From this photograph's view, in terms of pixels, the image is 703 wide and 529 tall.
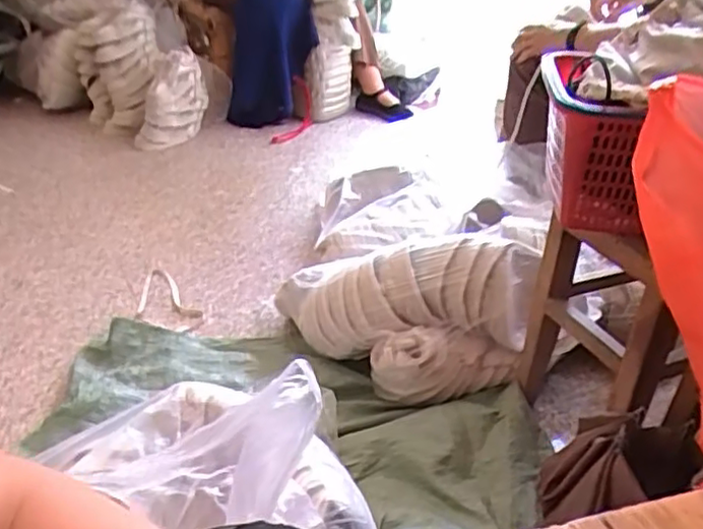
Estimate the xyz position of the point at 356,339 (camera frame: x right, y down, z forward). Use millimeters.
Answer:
(8, 125, 1125)

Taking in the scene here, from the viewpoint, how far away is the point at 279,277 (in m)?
1.44

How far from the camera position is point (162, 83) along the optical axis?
1.68 m

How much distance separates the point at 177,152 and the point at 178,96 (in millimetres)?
282

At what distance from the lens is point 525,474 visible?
3.380 ft

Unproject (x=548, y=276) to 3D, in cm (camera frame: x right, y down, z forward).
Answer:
(30.3, 1.8, 103.7)

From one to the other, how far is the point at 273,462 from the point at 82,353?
2.047ft

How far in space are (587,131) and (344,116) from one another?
1.68 m

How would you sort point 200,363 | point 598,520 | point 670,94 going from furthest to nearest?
point 200,363, point 670,94, point 598,520

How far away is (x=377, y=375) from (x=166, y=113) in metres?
1.00

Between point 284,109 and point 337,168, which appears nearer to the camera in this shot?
point 337,168

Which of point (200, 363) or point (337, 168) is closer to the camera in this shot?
point (200, 363)

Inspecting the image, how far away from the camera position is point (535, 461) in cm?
104.8

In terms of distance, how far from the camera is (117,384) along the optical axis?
111.7 cm

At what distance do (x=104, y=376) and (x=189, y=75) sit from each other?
2.754ft

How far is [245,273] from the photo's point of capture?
147.0 centimetres

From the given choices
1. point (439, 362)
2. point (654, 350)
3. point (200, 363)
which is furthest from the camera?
point (200, 363)

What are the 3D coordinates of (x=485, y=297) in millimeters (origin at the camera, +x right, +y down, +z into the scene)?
(219, 54, 1105)

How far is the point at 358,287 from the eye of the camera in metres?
1.11

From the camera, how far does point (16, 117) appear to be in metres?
1.89

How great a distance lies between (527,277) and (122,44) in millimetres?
1047

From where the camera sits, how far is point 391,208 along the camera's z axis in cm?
148.7

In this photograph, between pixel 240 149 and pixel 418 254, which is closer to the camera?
pixel 418 254
